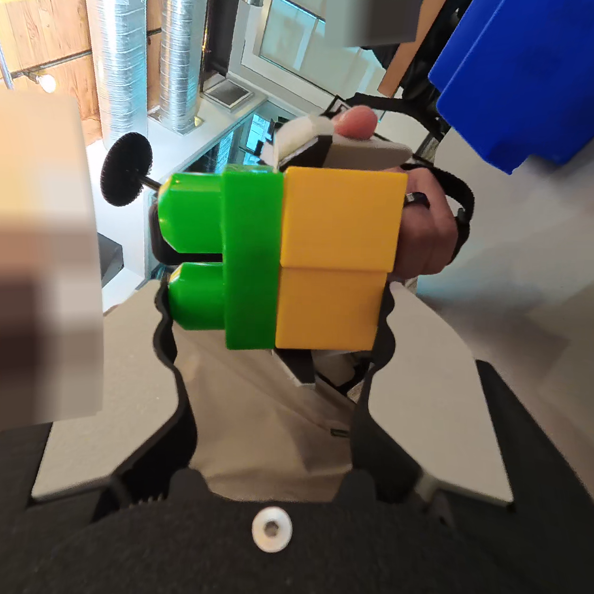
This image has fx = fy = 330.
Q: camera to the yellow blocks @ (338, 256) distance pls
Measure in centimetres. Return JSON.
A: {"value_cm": 11.5}
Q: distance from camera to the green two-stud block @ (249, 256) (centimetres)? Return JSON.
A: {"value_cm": 11.2}
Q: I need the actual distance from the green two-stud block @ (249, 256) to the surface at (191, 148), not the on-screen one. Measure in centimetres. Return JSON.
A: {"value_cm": 403.4}
